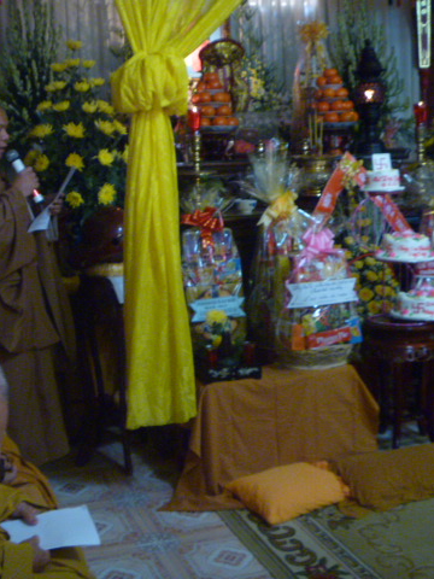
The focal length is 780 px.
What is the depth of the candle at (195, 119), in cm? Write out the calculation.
Endpoints: (193, 106), (196, 132)
Actual span ≈ 13.3 cm
Apparent span = √((196 - 193)² + (132 - 106)²) = 26 px
Distance from the camera = focal length × actual span / apparent span = 780 × 13.3 / 26 = 399.0 cm
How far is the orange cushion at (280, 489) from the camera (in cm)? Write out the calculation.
Endpoints: (226, 485), (349, 495)
Actual span ≈ 48.9 cm
Apparent span = √((349 - 226)² + (495 - 485)²) = 123 px
Distance from the camera = focal length × actual span / apparent span = 780 × 48.9 / 123 = 310.1 cm
